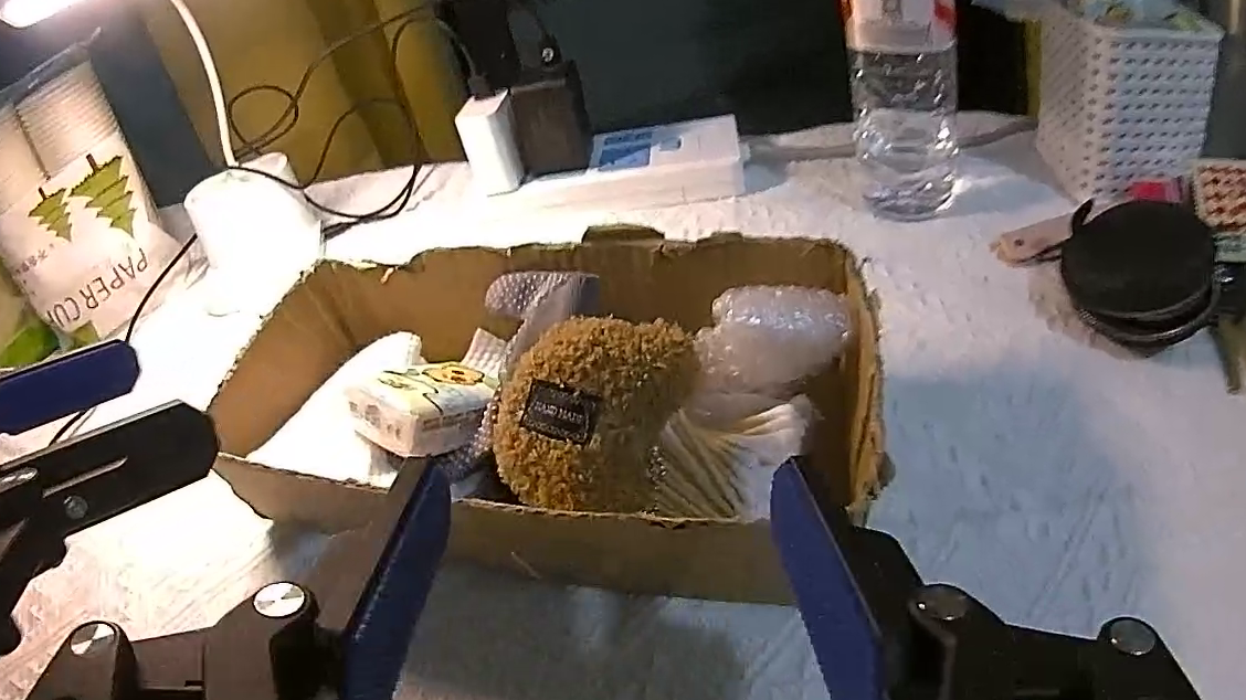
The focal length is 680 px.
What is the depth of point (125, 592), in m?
0.25
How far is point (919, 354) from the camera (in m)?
0.28
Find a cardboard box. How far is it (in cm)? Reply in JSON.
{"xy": [642, 539], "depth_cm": 18.3}
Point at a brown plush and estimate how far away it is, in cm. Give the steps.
Pixel: (592, 412)
Edges: (499, 397), (664, 425)
Size in the image = √((664 − 499)² + (425 − 397)²) = 167 px
Actual size ≈ 5.4 cm
Distance from the camera = focal length × actual size ÷ size in the image = 680 × 5.4 ÷ 167 = 22.0 cm
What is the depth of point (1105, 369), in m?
0.25
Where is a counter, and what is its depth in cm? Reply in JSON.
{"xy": [1006, 451], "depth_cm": 23.2}
